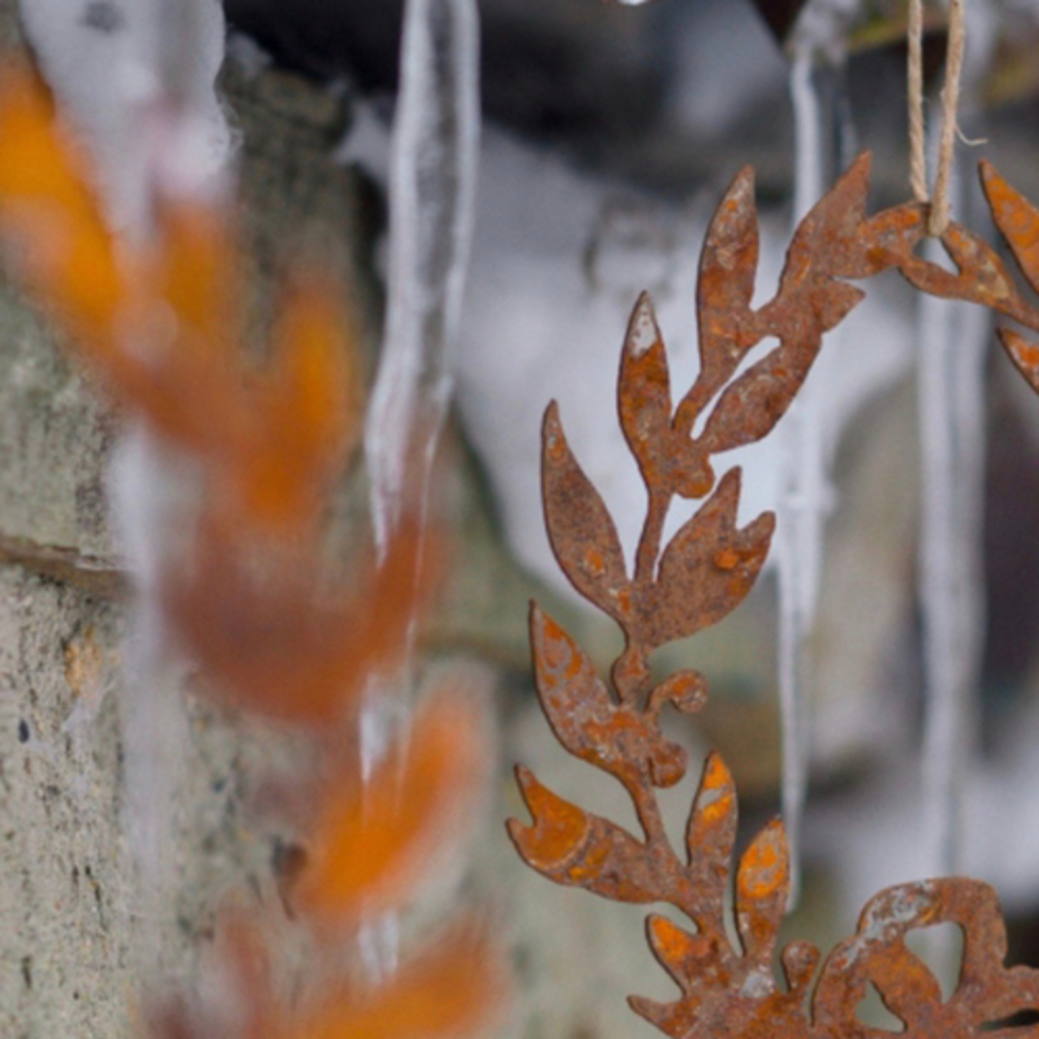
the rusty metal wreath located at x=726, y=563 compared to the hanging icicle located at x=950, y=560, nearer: The rusty metal wreath.
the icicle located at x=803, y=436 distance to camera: 9 in.
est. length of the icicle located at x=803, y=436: 4 in.
